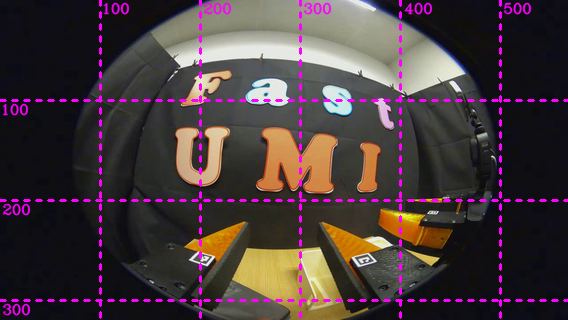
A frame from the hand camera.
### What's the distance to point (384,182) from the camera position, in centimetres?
about 68.6 cm

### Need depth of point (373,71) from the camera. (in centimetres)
about 73.9 cm

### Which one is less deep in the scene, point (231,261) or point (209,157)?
point (231,261)

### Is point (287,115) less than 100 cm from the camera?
yes

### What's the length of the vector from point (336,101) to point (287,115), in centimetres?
about 29.7 cm

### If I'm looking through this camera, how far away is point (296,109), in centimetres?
about 67.0 cm

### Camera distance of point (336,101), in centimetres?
about 66.5 cm

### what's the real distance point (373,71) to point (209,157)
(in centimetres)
about 136.6 cm

